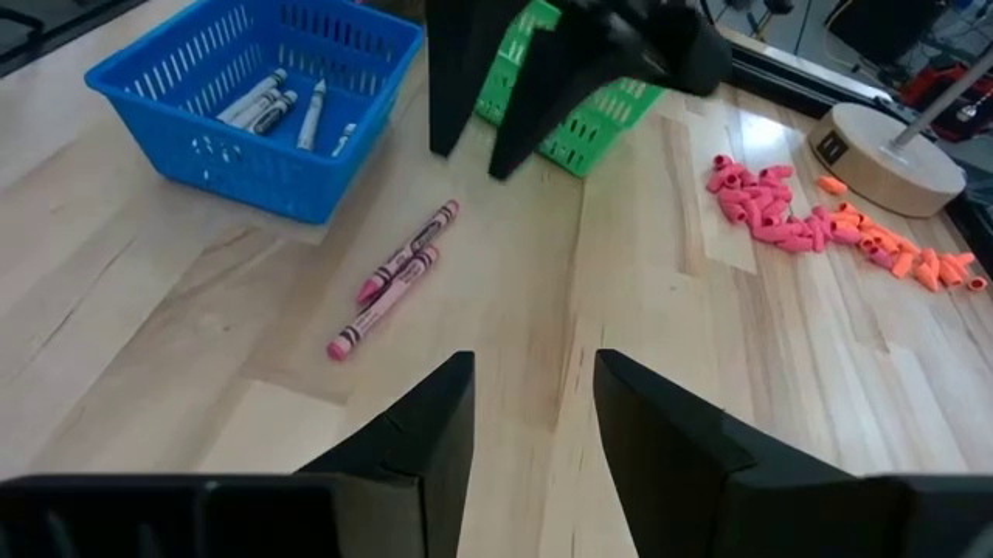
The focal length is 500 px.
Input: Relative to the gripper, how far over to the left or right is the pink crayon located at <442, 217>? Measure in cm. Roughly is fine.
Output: 4 centimeters to the left
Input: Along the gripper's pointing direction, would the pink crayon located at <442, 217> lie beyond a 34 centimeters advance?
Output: nope
